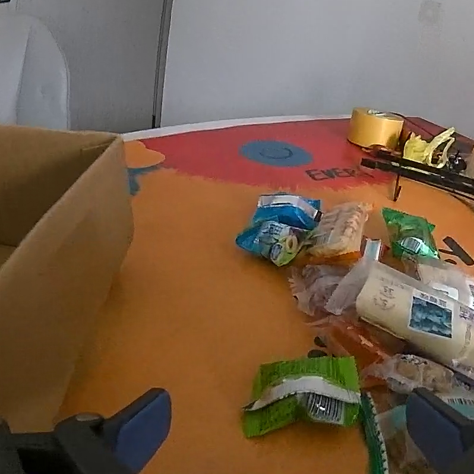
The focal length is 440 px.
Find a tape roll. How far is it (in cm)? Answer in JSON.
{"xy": [372, 129], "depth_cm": 61.8}
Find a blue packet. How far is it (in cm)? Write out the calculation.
Location: (280, 207)
Endpoints: (256, 207), (320, 213)
Size in pixels = √((320 − 256)² + (213 − 207)²) = 64 px
Real size ≈ 5.8 cm
Distance = focal length × real size / size in pixels = 440 × 5.8 / 64 = 39.9 cm
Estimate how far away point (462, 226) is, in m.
0.480
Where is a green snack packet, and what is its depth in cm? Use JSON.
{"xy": [411, 233], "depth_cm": 38.0}
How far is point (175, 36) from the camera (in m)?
1.729
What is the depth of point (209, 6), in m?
1.481
